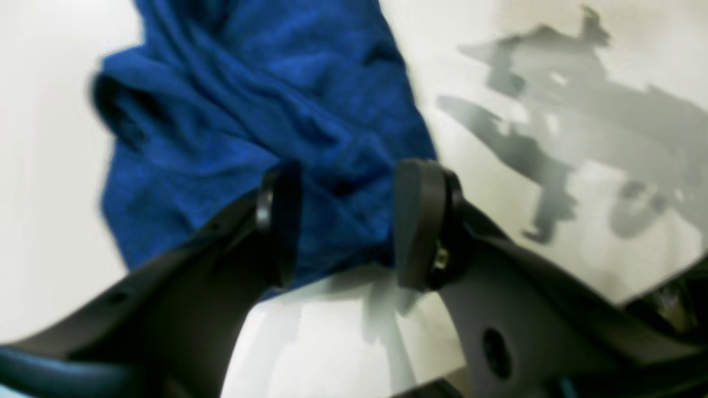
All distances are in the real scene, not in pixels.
**How much is the distance from the point at (283,71) to the point at (426,382)?**
0.193 m

**Distance, the point at (626,229) to the point at (633,36)?**
0.139 m

**What's the additional depth of the point at (135,99) compared with the point at (426,382)?**
0.028 m

**I'd like the distance from the camera to the point at (371,192).**
0.159 m

**Estimate the camera's range to the point at (626,229).**
0.173 m

**How far is the point at (16,226) to the point at (371,192)?**
0.209 m

**Which is more close to camera, the point at (16,226) or the point at (633,36)?**
the point at (16,226)

